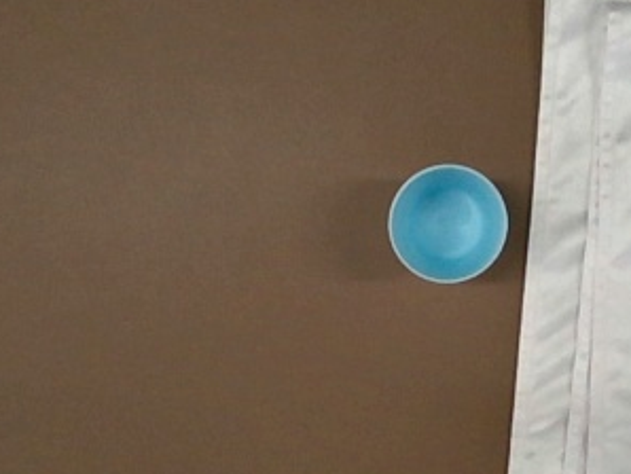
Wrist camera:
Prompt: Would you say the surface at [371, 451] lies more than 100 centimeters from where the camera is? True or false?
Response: False.

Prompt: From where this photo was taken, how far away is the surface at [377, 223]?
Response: 61.5 centimeters.

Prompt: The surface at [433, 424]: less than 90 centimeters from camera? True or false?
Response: True.

